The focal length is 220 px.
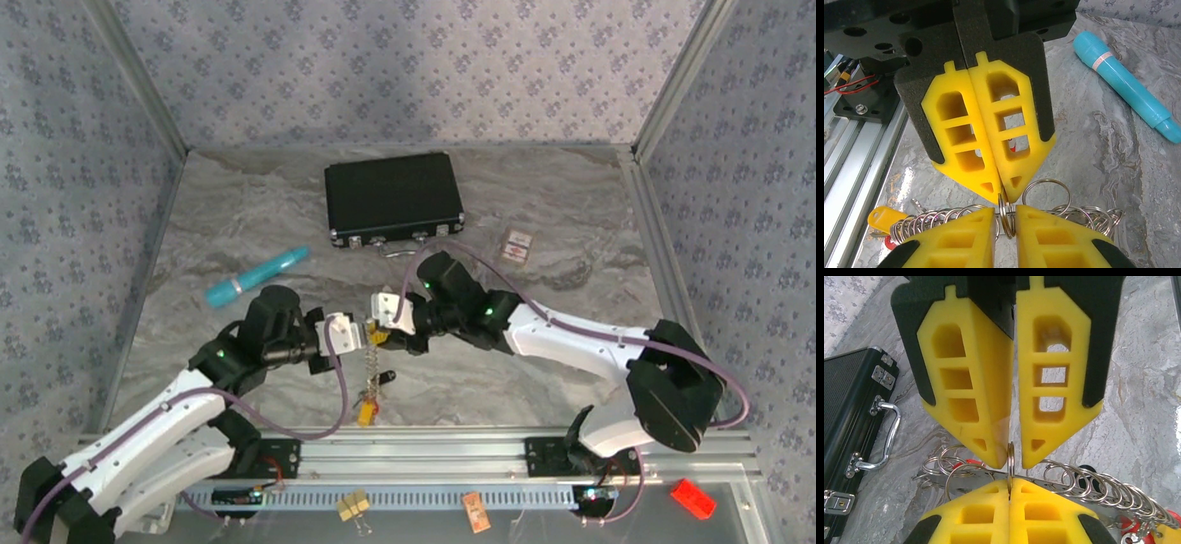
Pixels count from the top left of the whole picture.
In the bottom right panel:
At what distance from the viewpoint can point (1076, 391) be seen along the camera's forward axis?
0.212ft

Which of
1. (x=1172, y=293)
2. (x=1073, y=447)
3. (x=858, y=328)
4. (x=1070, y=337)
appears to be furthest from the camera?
(x=858, y=328)

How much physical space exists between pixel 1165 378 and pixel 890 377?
39.6cm

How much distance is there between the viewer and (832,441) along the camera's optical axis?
28.6 centimetres

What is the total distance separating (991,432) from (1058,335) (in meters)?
0.040

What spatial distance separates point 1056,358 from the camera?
0.062 metres

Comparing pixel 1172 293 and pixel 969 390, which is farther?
pixel 1172 293

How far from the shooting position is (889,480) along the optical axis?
0.989 ft

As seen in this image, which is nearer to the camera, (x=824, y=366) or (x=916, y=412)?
(x=916, y=412)

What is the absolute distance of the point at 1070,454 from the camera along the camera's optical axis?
0.234 meters

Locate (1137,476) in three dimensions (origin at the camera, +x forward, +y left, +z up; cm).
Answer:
(20.3, -12.4, -6.2)

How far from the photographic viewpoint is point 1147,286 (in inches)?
11.88

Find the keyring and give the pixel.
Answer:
[1010,457]

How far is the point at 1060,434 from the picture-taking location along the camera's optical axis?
0.072 meters

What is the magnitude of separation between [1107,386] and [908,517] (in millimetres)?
286

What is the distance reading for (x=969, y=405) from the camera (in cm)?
8.3

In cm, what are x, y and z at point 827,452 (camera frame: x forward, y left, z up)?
(27.9, 22.8, -5.5)

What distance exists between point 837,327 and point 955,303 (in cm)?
70.0
